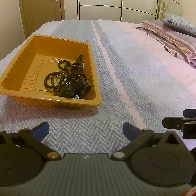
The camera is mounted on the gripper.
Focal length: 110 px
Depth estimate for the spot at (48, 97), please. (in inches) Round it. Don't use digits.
Seven inches.
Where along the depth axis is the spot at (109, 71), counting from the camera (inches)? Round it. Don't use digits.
Fourteen inches.
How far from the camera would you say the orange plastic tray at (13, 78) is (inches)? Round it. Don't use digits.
Eight inches.
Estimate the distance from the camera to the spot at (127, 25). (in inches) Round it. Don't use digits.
Forty-two inches.
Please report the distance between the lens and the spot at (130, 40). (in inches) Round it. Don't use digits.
Twenty-five inches.
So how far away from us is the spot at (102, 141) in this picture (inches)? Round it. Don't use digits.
Seven inches.
